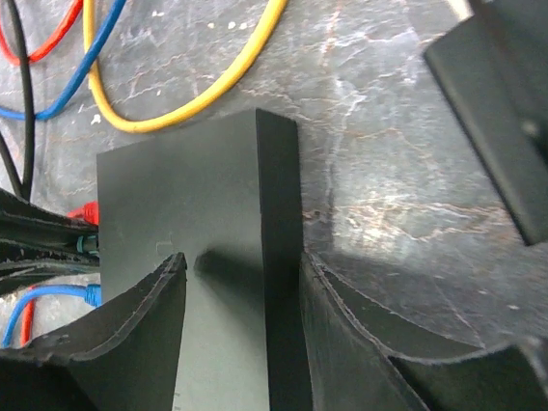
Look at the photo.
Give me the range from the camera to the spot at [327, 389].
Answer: 4 inches
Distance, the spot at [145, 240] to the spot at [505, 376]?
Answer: 6 inches
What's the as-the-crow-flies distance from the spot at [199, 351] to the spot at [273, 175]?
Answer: 3 inches
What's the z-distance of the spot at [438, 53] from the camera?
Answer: 4 inches
